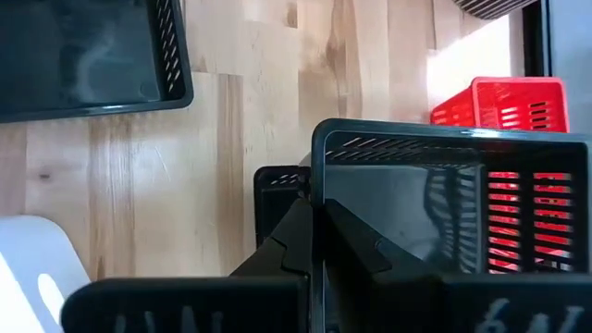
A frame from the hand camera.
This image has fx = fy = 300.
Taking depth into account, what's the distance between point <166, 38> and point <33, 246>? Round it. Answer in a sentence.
The straight-line distance between point <166, 38> and point <33, 246> is 15 centimetres.

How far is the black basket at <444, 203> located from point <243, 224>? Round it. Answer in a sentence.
The black basket at <444, 203> and point <243, 224> sit about 13 centimetres from each other.

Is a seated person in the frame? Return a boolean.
false

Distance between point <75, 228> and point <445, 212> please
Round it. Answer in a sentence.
The real-world distance between point <75, 228> and point <445, 212> is approximately 22 centimetres.

